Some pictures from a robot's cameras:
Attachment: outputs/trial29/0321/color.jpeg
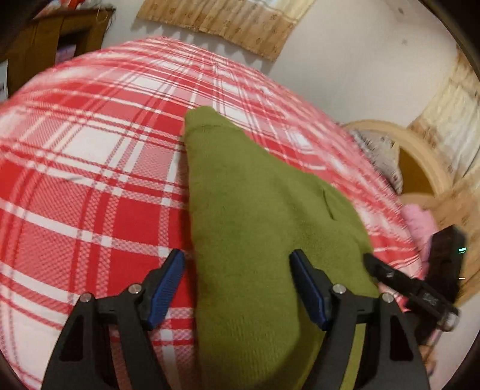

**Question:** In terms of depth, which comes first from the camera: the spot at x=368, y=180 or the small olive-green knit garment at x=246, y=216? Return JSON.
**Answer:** {"estimate": "small olive-green knit garment at x=246, y=216"}

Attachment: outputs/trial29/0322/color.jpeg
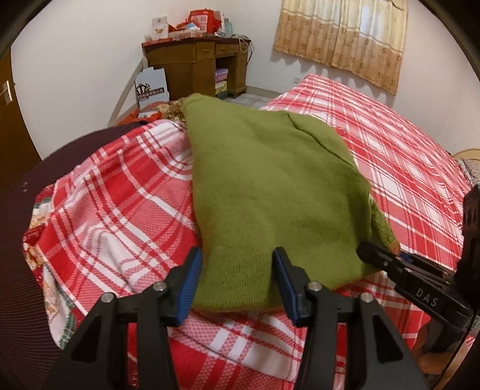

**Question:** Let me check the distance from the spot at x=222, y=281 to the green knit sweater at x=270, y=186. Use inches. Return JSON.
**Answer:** {"estimate_in": 2.9}

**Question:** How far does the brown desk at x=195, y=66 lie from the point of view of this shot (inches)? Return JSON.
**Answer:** {"estimate_in": 39.4}

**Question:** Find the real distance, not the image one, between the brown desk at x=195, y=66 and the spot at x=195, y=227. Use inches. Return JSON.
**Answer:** {"estimate_in": 52.4}

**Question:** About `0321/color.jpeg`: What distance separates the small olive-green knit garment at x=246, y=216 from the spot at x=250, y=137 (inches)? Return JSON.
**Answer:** {"estimate_in": 7.2}

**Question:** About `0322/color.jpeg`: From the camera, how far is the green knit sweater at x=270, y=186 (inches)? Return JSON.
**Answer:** {"estimate_in": 5.1}

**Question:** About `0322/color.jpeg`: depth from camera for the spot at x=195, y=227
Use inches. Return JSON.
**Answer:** {"estimate_in": 5.6}

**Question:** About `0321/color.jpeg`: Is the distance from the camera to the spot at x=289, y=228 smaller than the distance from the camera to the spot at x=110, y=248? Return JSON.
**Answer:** {"estimate": false}

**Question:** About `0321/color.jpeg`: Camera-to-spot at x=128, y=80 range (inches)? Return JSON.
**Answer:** {"estimate_in": 7.9}

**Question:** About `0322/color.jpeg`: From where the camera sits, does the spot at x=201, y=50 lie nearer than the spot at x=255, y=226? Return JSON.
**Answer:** {"estimate": false}

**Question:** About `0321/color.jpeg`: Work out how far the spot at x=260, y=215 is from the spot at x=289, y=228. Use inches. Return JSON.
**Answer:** {"estimate_in": 1.0}

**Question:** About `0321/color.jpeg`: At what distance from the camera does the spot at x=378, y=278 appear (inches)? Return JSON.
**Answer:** {"estimate_in": 5.0}

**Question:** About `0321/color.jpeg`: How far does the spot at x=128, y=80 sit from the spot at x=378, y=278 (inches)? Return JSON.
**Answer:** {"estimate_in": 16.2}

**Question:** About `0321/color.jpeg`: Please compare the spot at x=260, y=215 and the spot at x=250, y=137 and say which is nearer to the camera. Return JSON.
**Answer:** {"estimate": "spot at x=260, y=215"}

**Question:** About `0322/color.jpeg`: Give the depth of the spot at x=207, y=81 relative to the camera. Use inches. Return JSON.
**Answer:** {"estimate_in": 46.9}

